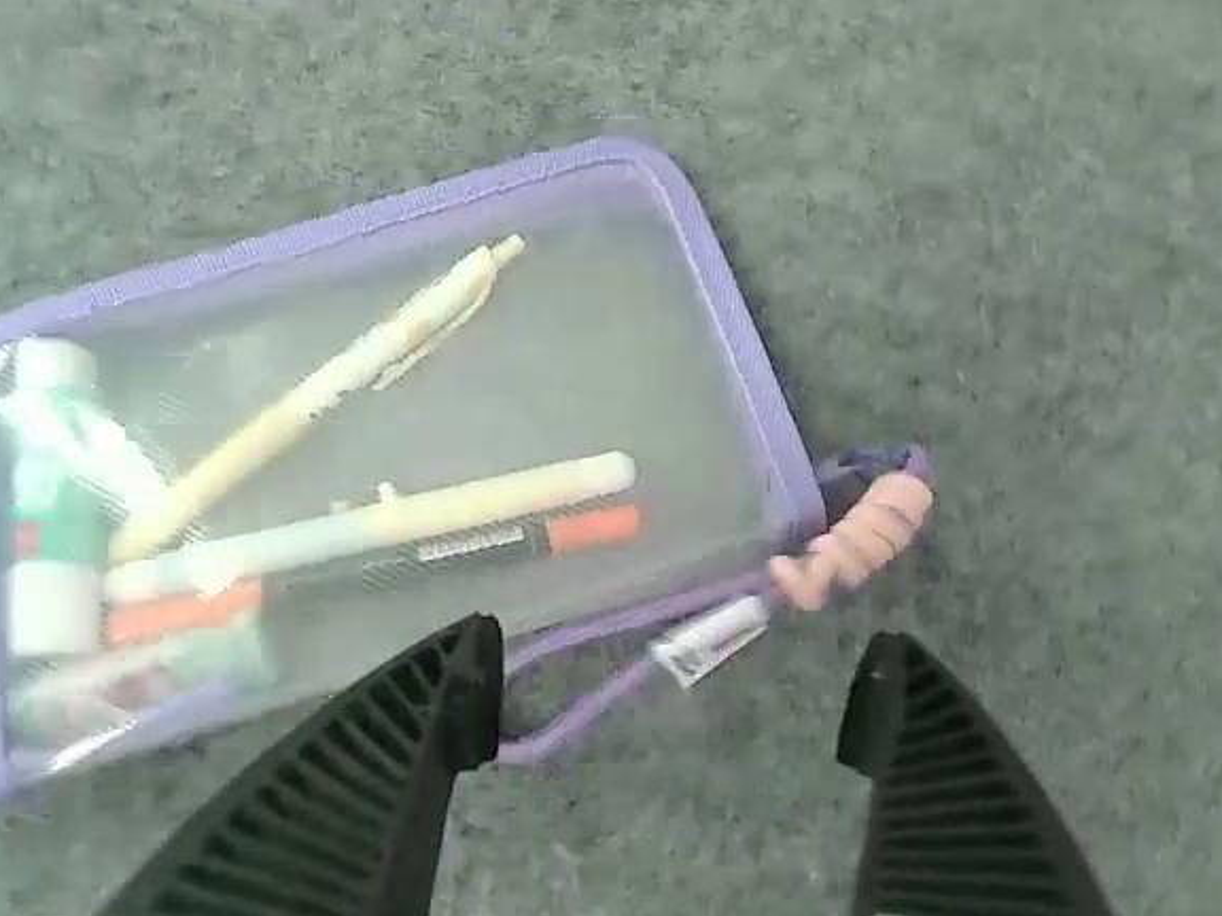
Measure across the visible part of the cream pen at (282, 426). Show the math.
Real size: about 14.2 cm
Edge pixels: (109, 558), (522, 246)
Size in the image = sqrt((522 - 109)^2 + (558 - 246)^2) = 518 px
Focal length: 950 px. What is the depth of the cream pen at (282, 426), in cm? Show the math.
Distance = focal length * real size / size in the image = 950 * 14.2 / 518 = 26.0 cm
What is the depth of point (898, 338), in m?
0.28
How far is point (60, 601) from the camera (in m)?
0.24
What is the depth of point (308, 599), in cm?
25.7
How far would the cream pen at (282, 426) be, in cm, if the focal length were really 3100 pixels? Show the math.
Distance = focal length * real size / size in the image = 3100 * 14.2 / 518 = 85.0 cm
